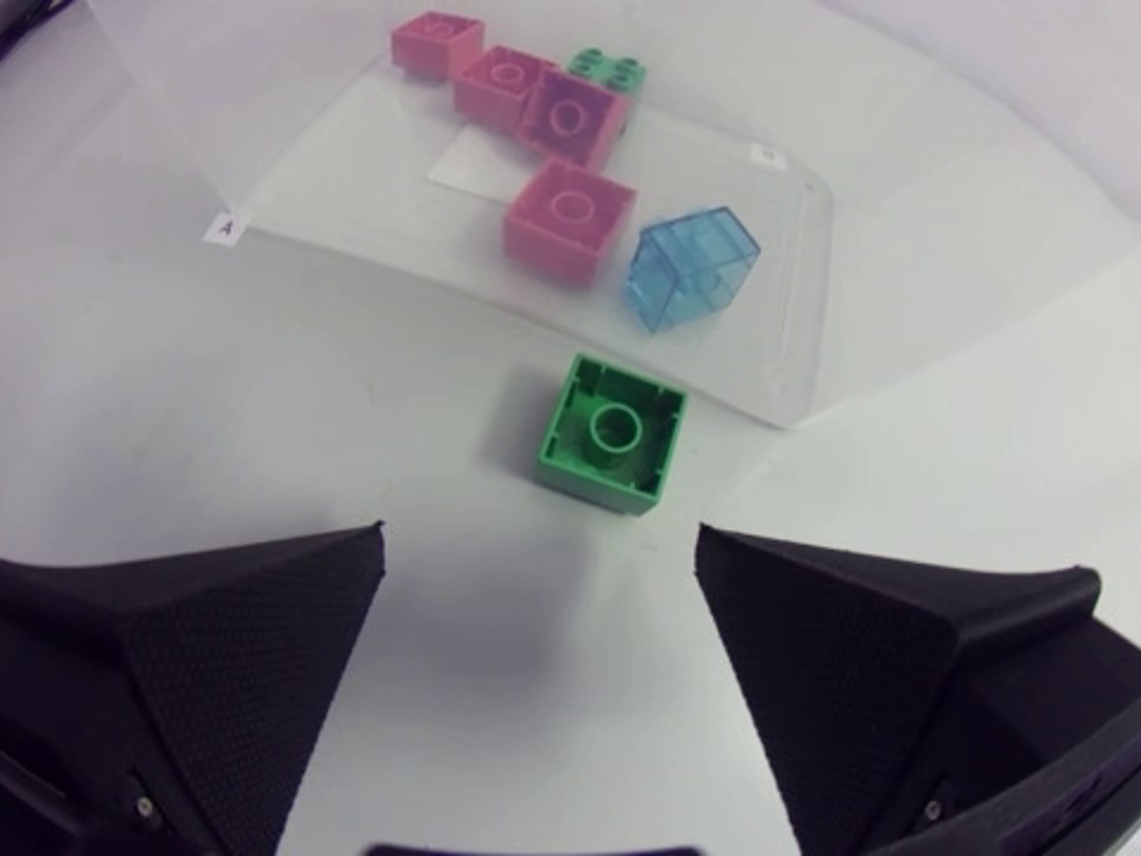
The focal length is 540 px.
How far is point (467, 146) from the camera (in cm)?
20.0
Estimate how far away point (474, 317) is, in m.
0.169
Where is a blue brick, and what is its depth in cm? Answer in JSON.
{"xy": [697, 250], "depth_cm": 15.0}
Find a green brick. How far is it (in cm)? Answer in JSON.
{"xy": [612, 431], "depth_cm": 14.2}
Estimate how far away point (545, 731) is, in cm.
12.3
